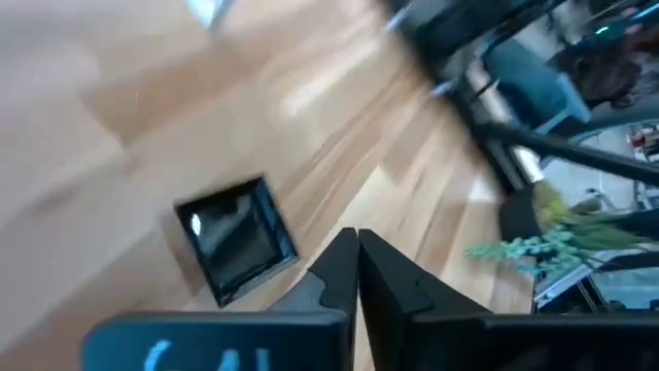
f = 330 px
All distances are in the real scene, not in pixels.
Distance of the spot at (336, 265) relative to the spot at (497, 243)?
Answer: The distance from the spot at (497, 243) to the spot at (336, 265) is 0.437 m.
Now find how far the spot at (384, 203) is from the spot at (296, 169).
Answer: Taking depth into account, the spot at (296, 169) and the spot at (384, 203) are 0.102 m apart.
ok so the spot at (107, 238) and the spot at (486, 29), which one is further away from the camera in this shot
Answer: Comparing the spot at (107, 238) with the spot at (486, 29), the object at greater depth is the spot at (486, 29).
Judging from the image, how far is the spot at (486, 29) from the spot at (107, 238)?
Answer: A string stretched from the spot at (486, 29) to the spot at (107, 238) would measure 0.441 m.
Which is the more faraway one, the spot at (336, 265) or the spot at (497, 243)?
Answer: Looking at the spot at (336, 265) and the spot at (497, 243), the one further back is the spot at (497, 243).
camera to the spot at (384, 203) distance pls
Answer: The z-distance from the camera to the spot at (384, 203) is 0.323 m.
